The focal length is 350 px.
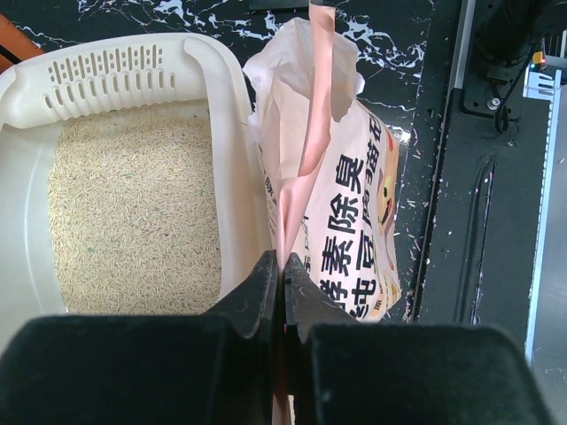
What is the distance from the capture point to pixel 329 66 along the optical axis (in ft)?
0.418

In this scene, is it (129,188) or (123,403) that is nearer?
(123,403)

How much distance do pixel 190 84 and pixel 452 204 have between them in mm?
327

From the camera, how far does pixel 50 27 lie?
47.0cm

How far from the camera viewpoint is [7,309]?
0.339 m

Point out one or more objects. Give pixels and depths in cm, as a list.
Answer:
- litter box (226,133): 30.1 cm

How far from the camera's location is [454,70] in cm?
44.9

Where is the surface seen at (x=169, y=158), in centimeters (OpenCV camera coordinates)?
(-13.9, -7.0, 41.7)

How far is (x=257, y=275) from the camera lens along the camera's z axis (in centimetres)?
11.2

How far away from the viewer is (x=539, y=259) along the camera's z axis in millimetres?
395

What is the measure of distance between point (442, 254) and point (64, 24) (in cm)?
58.1

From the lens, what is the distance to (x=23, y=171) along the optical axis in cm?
38.7

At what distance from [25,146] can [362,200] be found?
1.267 feet

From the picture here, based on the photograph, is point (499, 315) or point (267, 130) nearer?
point (267, 130)

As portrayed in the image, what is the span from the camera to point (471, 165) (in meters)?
0.418

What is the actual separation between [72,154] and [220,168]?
0.857 feet

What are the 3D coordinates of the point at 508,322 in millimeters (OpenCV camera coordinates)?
(251, 120, 384)

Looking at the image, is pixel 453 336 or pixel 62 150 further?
pixel 62 150
